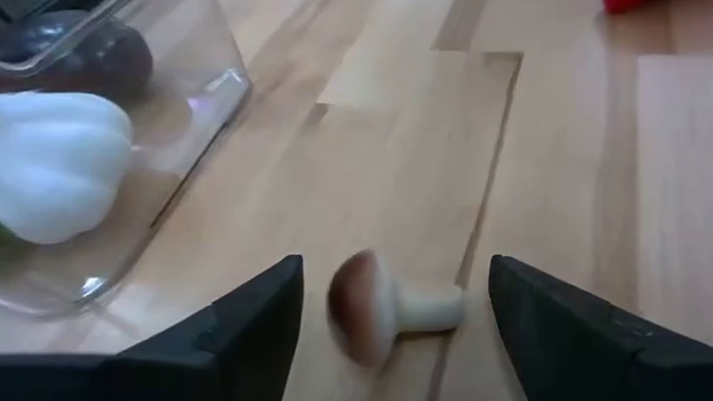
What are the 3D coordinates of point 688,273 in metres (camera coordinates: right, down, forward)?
(0.088, 0.019, 0.102)

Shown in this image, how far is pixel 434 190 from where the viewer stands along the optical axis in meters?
0.139

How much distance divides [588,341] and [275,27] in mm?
241

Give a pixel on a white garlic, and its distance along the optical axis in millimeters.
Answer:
[43,162], 144 millimeters

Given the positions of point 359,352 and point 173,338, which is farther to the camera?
point 359,352

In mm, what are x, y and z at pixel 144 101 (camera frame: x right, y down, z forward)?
(-121, -56, 225)

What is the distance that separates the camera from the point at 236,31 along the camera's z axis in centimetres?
25.6

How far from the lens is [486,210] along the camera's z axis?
129 mm

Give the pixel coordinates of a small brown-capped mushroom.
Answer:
(388, 315)

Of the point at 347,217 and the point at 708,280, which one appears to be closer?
the point at 708,280

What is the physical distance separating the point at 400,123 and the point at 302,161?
0.044m

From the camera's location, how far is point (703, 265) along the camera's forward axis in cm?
10.3

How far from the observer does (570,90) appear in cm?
15.4

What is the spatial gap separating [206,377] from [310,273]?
7.6 centimetres

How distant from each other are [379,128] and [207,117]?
0.304ft

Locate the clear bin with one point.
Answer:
(152, 162)

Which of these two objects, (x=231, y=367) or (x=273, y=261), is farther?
(x=273, y=261)

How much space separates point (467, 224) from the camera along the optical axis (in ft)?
0.419

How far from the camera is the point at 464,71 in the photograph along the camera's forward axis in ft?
0.577

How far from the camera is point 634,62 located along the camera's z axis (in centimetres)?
15.5
